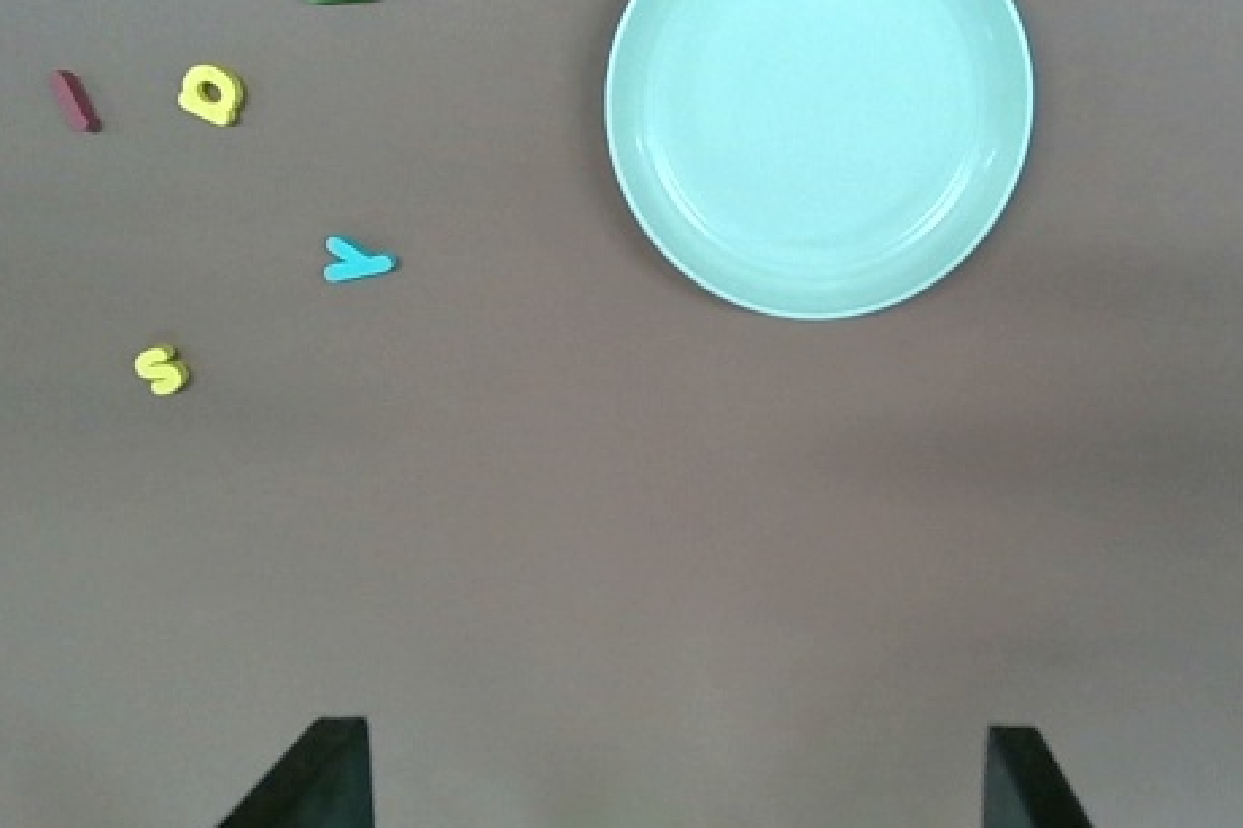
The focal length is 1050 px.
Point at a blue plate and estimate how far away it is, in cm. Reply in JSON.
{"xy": [823, 87], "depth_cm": 49.9}
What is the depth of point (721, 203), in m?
0.515
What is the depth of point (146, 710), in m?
0.618
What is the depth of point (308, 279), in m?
0.531
